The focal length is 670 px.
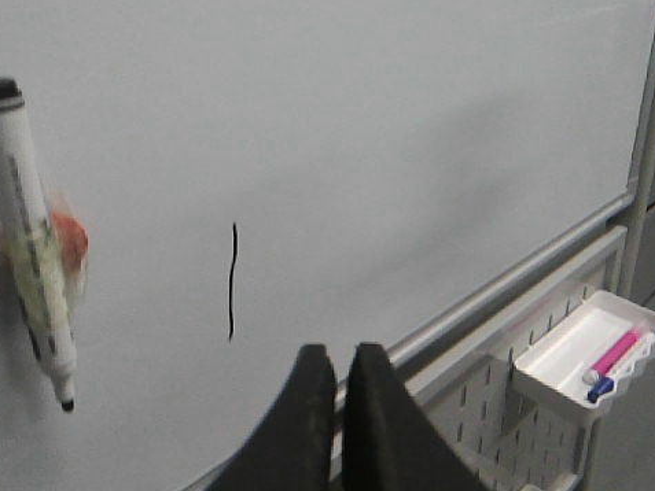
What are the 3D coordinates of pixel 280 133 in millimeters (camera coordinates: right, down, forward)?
(-22, -54, 322)

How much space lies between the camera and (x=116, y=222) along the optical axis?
0.892ft

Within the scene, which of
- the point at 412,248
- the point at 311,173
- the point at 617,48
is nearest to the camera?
the point at 311,173

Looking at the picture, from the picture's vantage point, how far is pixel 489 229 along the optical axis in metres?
0.51

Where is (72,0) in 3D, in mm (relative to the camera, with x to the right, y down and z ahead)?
(-89, -86, 235)

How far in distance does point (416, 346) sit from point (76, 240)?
0.906 ft

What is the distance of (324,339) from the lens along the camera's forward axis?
1.306ft

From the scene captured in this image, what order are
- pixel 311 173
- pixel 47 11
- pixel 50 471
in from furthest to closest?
pixel 311 173 > pixel 50 471 > pixel 47 11

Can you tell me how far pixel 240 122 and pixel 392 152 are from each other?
11.9 cm

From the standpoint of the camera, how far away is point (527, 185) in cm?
54.3

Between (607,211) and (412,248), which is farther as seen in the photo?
(607,211)

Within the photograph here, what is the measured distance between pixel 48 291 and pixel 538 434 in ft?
2.08

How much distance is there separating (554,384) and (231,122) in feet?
1.54

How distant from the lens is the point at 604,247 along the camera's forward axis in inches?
28.20

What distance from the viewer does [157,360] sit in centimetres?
30.8

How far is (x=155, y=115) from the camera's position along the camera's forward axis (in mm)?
269

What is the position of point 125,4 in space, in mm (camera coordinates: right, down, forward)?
(-75, -90, 250)

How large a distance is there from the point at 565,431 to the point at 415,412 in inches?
31.63

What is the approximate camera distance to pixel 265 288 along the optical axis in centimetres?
34.6

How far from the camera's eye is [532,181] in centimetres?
54.4

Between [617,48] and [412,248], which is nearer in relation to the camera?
[412,248]

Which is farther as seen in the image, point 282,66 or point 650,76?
point 650,76

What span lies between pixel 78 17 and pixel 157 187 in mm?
72
